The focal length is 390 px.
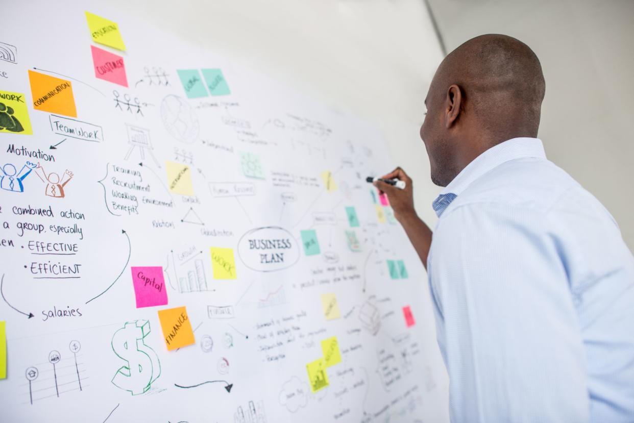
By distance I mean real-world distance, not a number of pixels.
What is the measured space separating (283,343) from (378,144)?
0.94 m

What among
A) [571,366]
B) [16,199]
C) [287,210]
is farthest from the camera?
[287,210]

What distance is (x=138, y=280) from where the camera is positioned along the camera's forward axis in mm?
728

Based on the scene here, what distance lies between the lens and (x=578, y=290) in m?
0.58

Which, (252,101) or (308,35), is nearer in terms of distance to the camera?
(252,101)

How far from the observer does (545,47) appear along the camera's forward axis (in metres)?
1.87

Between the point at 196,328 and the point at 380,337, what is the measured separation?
2.20 feet

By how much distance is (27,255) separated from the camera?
604mm

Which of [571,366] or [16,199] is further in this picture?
[16,199]

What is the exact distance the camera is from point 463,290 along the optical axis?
597 millimetres

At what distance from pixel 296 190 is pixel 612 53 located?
162 cm

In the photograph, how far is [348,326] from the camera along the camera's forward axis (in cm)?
115

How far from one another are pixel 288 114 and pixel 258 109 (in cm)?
13

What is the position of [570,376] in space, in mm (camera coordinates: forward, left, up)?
(519, -341, -221)

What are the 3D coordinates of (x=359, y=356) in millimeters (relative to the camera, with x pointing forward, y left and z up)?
(1156, -128, -436)

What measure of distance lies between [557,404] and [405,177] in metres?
0.92

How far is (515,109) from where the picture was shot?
31.7 inches

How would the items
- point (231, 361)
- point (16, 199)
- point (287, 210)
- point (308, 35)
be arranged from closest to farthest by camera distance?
point (16, 199), point (231, 361), point (287, 210), point (308, 35)

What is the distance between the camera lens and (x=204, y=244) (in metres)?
0.86

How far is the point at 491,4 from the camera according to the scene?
2033mm

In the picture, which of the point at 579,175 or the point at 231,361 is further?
the point at 579,175

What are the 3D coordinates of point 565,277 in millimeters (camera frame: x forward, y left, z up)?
(568, -366, -98)

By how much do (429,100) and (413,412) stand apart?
1018 mm
